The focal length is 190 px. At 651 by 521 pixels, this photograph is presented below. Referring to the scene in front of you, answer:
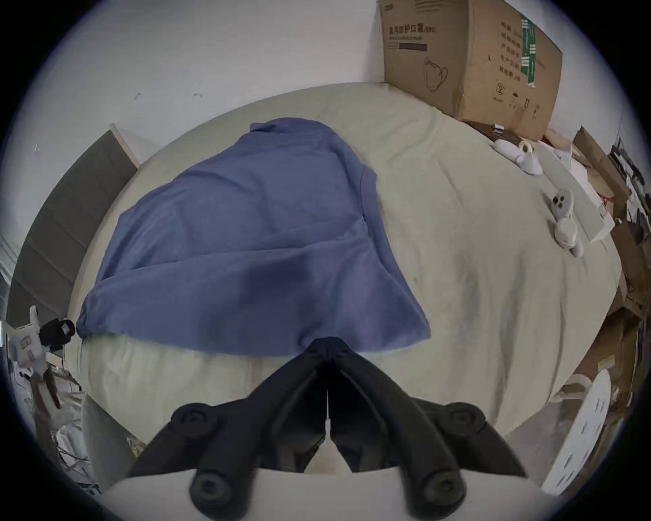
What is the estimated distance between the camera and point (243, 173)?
27.4 centimetres

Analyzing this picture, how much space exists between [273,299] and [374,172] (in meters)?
0.206

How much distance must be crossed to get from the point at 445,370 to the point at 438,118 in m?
0.541

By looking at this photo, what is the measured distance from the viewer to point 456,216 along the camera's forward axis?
0.189m

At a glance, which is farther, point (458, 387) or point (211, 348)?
point (211, 348)

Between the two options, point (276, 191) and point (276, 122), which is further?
point (276, 122)

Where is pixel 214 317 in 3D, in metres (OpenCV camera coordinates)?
(-0.110, 0.057, 0.167)

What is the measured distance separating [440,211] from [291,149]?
0.853 ft

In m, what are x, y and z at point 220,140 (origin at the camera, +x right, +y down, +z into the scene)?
(-0.300, -0.345, 0.429)

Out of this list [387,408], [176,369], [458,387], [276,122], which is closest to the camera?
[387,408]

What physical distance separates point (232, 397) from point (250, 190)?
9.99 inches

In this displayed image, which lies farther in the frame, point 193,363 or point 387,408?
point 193,363

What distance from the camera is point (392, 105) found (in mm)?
403

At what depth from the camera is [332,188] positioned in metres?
0.232

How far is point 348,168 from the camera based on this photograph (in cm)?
24.4

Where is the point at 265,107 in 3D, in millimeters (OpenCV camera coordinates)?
(-218, -562, 540)

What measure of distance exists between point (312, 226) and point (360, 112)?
0.386m

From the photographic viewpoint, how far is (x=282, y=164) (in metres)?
0.277

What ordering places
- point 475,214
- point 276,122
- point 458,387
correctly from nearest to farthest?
point 458,387 → point 475,214 → point 276,122

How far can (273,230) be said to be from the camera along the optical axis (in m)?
0.210

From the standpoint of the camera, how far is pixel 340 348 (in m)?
0.090

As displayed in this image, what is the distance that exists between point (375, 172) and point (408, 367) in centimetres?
23.2

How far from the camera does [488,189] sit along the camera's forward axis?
0.206 metres
